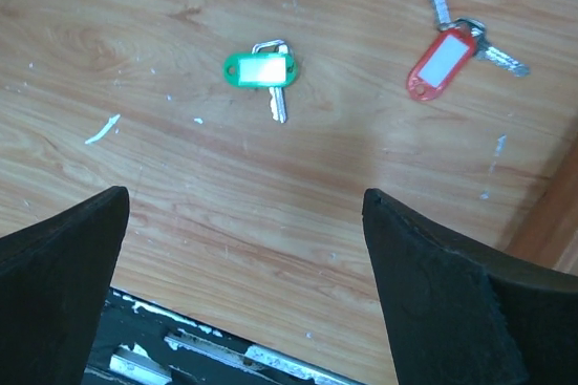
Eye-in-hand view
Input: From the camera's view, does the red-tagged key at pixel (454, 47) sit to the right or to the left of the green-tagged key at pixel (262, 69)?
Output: right
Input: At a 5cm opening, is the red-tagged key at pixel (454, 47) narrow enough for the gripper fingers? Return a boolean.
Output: true
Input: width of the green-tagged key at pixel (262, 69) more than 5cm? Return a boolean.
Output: false
